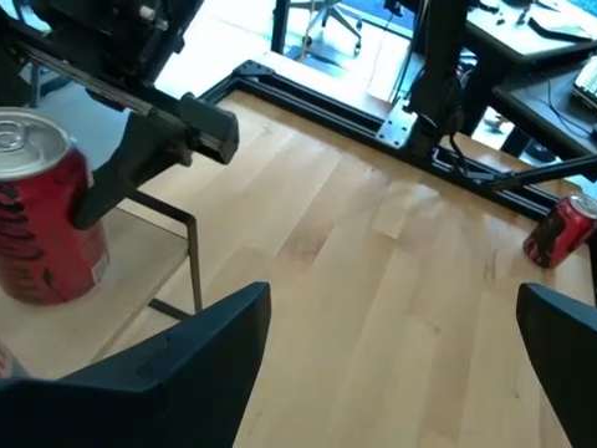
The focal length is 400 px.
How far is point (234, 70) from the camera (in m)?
0.77
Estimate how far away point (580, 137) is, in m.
0.85
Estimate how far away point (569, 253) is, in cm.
63.2
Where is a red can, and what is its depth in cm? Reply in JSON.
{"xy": [21, 169], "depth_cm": 20.3}
